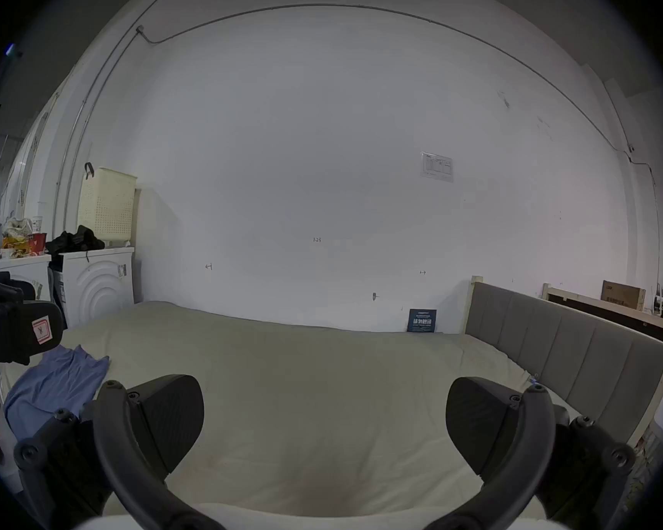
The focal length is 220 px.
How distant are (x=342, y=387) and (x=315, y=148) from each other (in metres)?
1.166

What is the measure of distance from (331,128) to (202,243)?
101.8 centimetres

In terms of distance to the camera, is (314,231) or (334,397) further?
(314,231)

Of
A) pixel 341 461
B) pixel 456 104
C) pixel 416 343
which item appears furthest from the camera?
pixel 456 104

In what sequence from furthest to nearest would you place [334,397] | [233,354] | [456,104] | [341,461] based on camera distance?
1. [456,104]
2. [233,354]
3. [334,397]
4. [341,461]

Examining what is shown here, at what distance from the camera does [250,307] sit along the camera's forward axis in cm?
118.1

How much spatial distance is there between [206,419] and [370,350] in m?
0.685

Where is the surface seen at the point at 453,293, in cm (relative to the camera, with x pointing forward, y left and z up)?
(116.9, -72.8, -16.9)

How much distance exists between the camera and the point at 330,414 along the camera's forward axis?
469 mm

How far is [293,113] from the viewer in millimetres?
1104

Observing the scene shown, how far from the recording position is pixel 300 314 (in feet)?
3.875

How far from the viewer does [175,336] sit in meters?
0.741

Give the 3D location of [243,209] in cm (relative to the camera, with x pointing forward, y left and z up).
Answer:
(114.9, 49.4, 31.9)

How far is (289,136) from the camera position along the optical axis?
1.117m

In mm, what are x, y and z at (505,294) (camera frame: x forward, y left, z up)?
(806, -818, -133)

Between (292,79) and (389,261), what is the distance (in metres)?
1.327

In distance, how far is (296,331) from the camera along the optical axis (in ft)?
3.397

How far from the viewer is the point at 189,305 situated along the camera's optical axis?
1184mm

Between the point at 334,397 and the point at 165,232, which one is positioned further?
the point at 165,232

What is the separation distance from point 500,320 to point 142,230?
2218 millimetres

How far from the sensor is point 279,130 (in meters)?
1.115

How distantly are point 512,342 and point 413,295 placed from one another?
59.8cm

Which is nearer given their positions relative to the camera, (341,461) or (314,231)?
(341,461)
